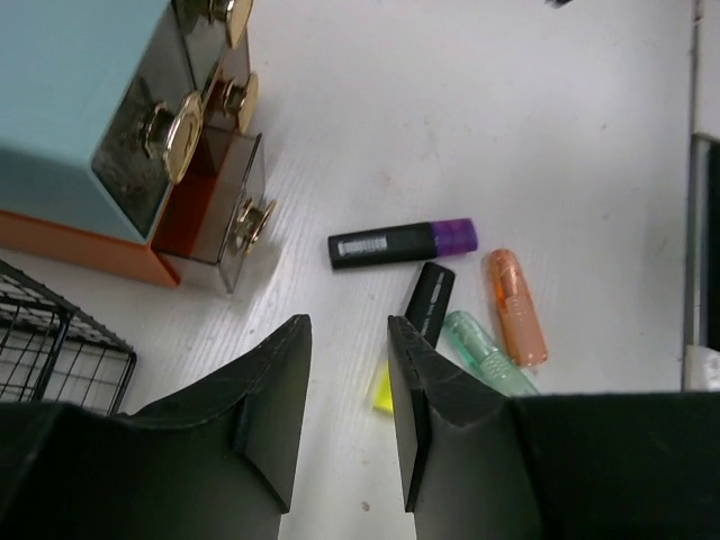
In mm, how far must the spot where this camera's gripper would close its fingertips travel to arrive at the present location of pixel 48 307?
128

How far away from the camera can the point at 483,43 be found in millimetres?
391

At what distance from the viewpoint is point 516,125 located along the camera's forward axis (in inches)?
14.53

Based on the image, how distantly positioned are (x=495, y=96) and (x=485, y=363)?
9.08 inches

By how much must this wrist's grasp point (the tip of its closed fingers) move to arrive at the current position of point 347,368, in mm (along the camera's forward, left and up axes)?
(134, 4, -43)

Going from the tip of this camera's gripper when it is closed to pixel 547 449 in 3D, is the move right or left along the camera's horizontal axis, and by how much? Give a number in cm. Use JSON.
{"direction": "right", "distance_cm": 1.9}

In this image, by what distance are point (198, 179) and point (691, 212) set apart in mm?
400

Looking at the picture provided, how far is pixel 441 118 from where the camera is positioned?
0.357 m

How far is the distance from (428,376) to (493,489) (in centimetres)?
4.7

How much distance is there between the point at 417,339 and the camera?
0.117 m

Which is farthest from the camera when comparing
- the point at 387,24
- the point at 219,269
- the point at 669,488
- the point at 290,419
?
the point at 387,24

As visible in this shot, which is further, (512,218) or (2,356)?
(512,218)

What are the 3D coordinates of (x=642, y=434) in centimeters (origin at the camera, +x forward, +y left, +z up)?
(3.2, -2.0, -1.2)

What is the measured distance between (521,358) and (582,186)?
164mm

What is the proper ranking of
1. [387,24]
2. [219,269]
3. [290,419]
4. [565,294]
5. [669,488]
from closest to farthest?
[669,488] < [290,419] < [219,269] < [565,294] < [387,24]

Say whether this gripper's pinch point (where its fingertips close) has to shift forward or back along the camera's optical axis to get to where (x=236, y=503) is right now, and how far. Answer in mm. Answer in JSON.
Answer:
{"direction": "back", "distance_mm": 80}

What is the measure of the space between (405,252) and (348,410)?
0.360ft

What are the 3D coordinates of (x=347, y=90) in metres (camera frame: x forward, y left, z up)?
(0.349, 0.013, 0.148)

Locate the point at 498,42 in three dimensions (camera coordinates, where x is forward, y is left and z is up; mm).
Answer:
(395, -123, 212)

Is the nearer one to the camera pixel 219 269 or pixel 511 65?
pixel 219 269

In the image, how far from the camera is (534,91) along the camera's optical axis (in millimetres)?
385

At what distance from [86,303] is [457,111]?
0.305 metres

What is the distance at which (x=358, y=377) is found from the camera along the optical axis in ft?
0.930

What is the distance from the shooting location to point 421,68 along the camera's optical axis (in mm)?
369

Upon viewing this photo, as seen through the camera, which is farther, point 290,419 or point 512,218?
point 512,218

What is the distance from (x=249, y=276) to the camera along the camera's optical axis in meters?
0.291

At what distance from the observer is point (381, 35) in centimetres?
37.3
